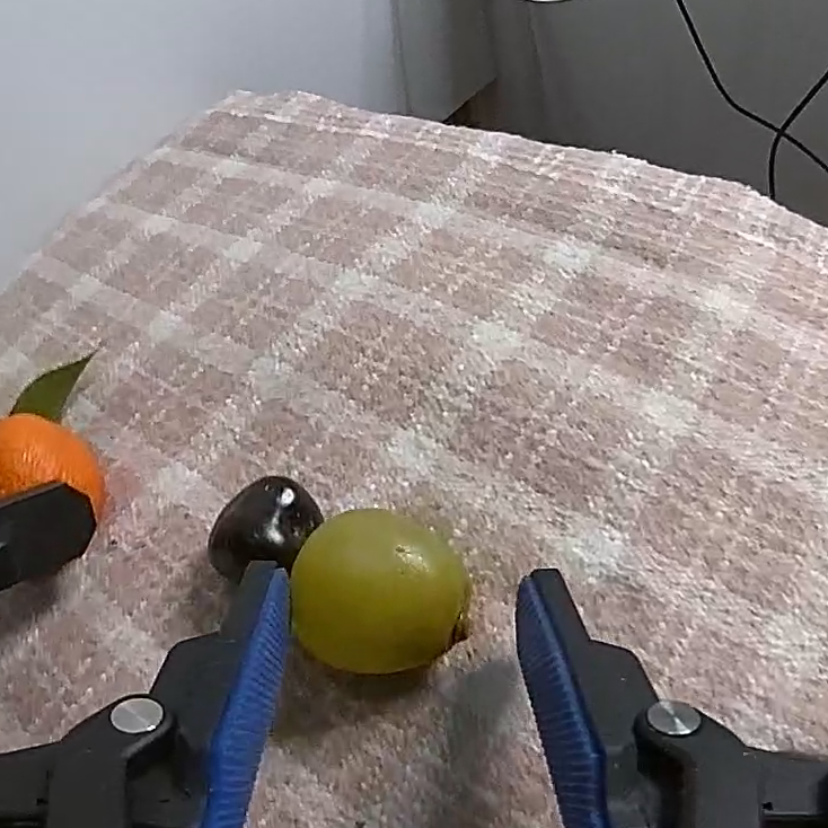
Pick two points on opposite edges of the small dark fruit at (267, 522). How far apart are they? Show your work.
Actual span: about 2.6 cm
Edges: (228, 581), (295, 482)
Apparent span = sqrt((295 - 228)^2 + (581 - 482)^2) = 120 px
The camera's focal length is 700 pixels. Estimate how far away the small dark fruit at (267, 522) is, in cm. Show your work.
Depth = focal length * actual span / apparent span = 700 * 2.6 / 120 = 15.2 cm
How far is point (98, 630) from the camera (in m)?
0.148
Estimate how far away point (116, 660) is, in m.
0.142
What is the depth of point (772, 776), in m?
0.065
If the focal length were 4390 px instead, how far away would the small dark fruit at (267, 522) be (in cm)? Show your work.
Depth = focal length * actual span / apparent span = 4390 * 2.6 / 120 = 95.1 cm
